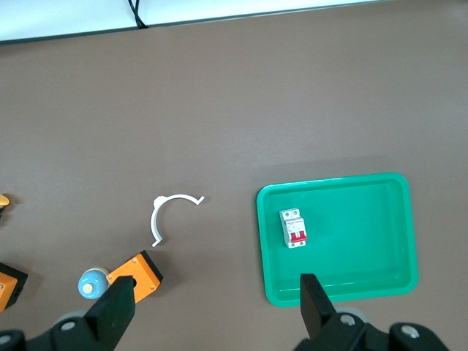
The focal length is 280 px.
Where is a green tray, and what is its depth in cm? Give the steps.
Pixel: (360, 250)
Edges: (261, 247), (413, 231)
Apparent size = sqrt((413 - 261)**2 + (247 - 231)**2) = 153 px
Actual size ~ 33.3 cm
Depth = focal length * actual size / apparent size = 280 * 33.3 / 153 = 60.9 cm
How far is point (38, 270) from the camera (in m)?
0.621
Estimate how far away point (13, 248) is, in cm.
62.0
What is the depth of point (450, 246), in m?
0.634
